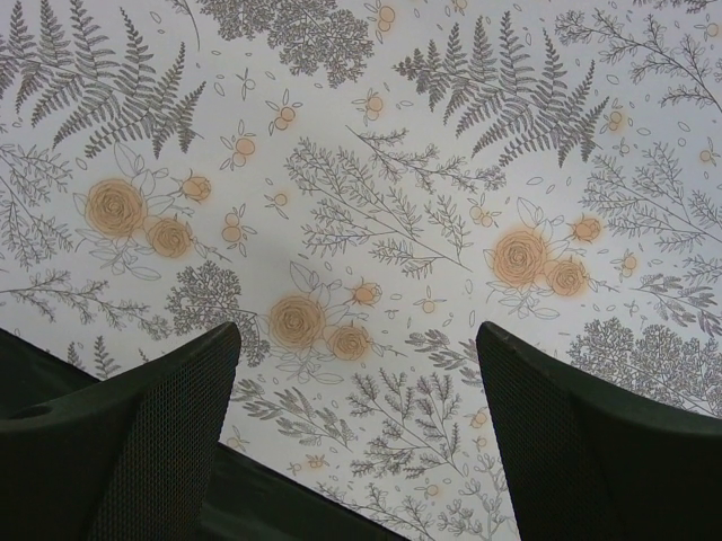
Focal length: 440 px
For this image, is the point at (340, 83) less than 74 cm away from the camera?

yep

What's the depth of the point at (658, 72) in this frame in centimetres?

32.1 cm

how far the point at (688, 256) from the point at (273, 366)
[centimetres]

33.0 cm

What's the range from the camera to the point at (273, 366) in centimetres?

32.5 cm

